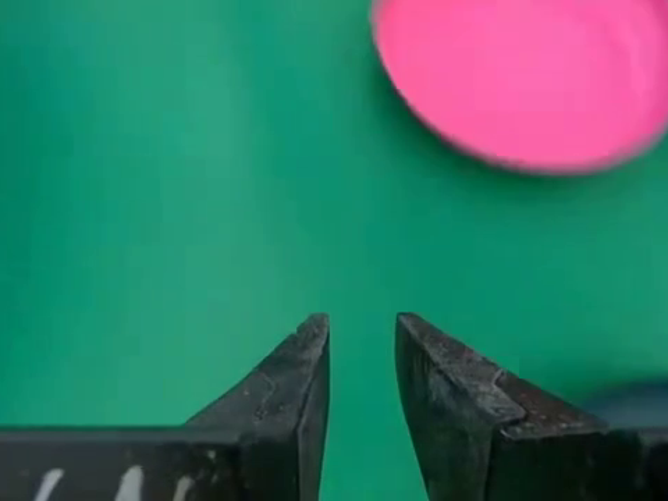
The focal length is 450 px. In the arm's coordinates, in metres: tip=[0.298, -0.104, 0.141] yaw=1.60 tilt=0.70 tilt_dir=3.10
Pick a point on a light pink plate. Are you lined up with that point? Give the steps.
Light pink plate: at (546, 81)
Spot straight below the gripper: (325, 381)
Error right in the image: about 0.154 m
Error up in the image: about 0.202 m
Image right, in the arm's axes = (cos(yaw), sin(yaw)) = (cos(1.60), sin(1.60)) = (-0.029, 1.000)
Image up, in the arm's axes = (-sin(yaw), cos(yaw)) = (-1.000, -0.029)
Move = error right * image right + error up * image up = 0.154 * (-0.029, 1.000) + 0.202 * (-1.000, -0.029) = (-0.206, 0.148) m
New position = tip + move = (0.298, -0.104) + (-0.206, 0.148) = (0.092, 0.044) m
Length of the move = sqrt((-0.206)^2 + 0.148^2) = 0.254 m
Lined up (within 0.02 m)? 0.254 >= 0.02, so no
